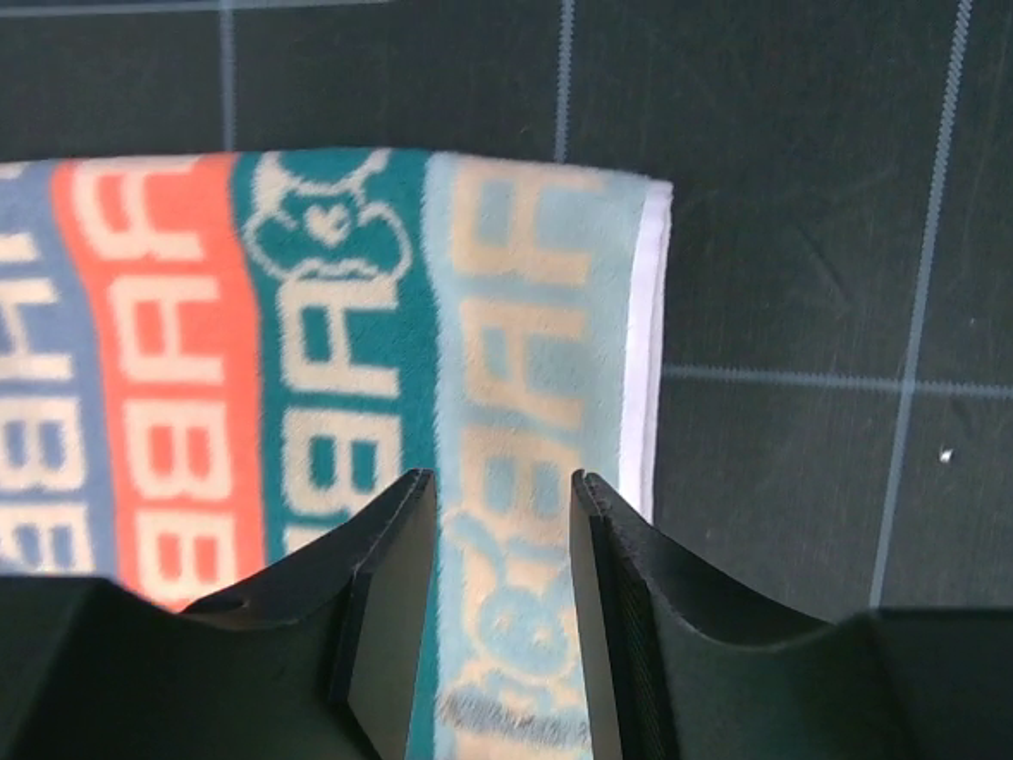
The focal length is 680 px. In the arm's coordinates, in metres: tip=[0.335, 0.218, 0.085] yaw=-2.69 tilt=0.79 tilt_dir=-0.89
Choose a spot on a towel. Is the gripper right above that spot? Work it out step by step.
Towel: pixel (212, 344)
Going straight down, the gripper lands at: (543, 451)
Error right in the picture: about -0.111 m
Error up in the picture: about 0.030 m
Picture right, in the arm's axes = (cos(yaw), sin(yaw)) = (cos(-2.69), sin(-2.69)) = (-0.900, -0.436)
Picture up, in the arm's axes = (-sin(yaw), cos(yaw)) = (0.436, -0.900)
Move = error right * picture right + error up * picture up = -0.111 * (-0.900, -0.436) + 0.030 * (0.436, -0.900) = (0.113, 0.021) m
Goal = tip + move = (0.335, 0.218) + (0.113, 0.021) = (0.448, 0.239) m
Length of the move = sqrt(0.113^2 + 0.021^2) = 0.115 m
Lined up (within 0.02 m)? 0.115 >= 0.02, so no
